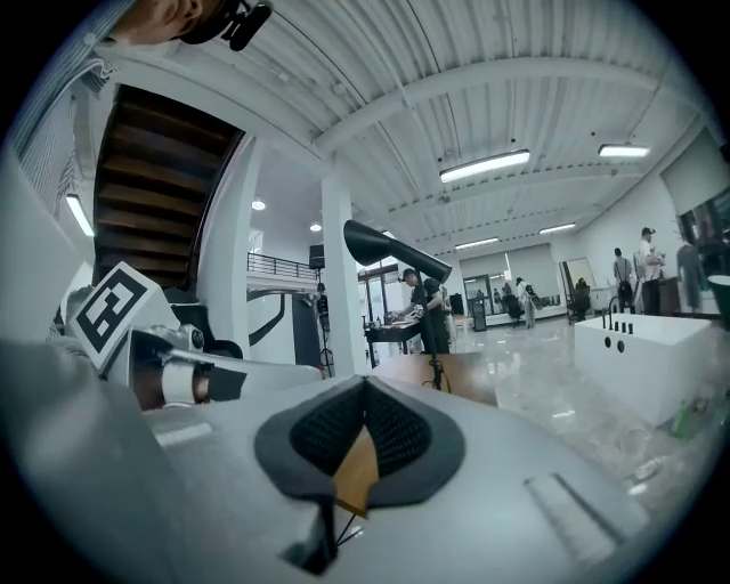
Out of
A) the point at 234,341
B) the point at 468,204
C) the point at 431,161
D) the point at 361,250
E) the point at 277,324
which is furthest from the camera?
the point at 468,204

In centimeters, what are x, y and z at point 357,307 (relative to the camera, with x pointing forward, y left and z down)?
(164.5, 8.7, 16.4)

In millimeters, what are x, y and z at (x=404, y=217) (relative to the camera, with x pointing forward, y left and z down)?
(3076, -713, -1384)

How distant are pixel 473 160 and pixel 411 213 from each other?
1.40m

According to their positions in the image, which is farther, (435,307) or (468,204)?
(468,204)

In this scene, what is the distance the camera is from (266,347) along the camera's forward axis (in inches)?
50.83

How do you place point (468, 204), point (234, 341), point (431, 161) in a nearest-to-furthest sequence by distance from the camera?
point (234, 341) → point (431, 161) → point (468, 204)

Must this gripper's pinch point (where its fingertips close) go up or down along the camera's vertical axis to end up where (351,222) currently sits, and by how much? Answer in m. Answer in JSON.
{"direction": "up", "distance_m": 0.238}

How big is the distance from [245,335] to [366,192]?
90.65 inches

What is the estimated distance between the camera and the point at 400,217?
310.5 centimetres

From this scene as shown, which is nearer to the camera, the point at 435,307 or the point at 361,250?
the point at 361,250

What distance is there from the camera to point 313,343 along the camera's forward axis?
1.67 metres

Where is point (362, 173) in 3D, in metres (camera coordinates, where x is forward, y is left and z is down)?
(2.145, 0.063, -1.632)

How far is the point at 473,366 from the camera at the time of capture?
2.460ft

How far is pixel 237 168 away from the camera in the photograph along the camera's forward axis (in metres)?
1.16

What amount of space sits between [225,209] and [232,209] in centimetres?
21.3

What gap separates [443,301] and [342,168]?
2013mm

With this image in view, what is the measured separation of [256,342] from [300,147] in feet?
6.13

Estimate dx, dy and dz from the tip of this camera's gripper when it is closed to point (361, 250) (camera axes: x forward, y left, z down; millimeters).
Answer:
(329, 7, -156)

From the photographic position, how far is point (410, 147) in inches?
67.85

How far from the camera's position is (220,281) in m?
1.02

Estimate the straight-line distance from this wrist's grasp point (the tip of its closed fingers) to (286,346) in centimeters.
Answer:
155.5

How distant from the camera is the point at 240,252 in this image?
0.98 metres

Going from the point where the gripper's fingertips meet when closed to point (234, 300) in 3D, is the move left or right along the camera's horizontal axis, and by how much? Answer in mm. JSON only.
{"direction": "left", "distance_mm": 813}

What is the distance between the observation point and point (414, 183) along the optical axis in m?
2.39

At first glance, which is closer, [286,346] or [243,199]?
[243,199]

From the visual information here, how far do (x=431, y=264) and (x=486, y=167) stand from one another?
2304 millimetres
